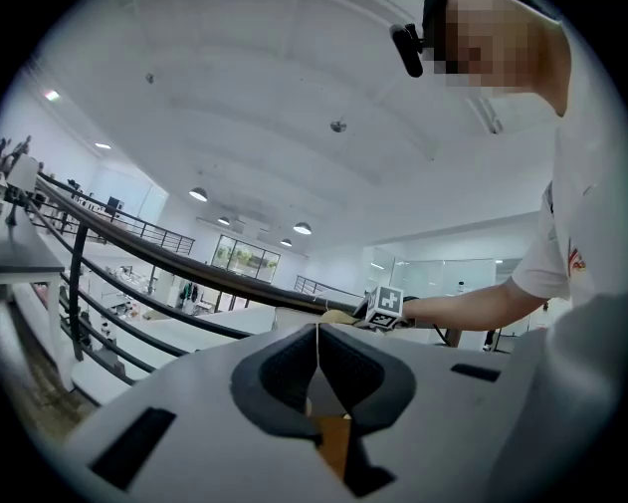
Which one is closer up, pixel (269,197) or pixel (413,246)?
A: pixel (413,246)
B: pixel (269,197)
A
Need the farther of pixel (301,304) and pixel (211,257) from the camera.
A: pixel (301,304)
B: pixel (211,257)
B
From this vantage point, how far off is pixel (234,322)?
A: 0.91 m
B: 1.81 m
B
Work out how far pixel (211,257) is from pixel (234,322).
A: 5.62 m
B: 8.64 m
A
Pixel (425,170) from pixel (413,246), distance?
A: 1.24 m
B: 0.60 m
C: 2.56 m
C
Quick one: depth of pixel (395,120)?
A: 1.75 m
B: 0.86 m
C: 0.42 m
A
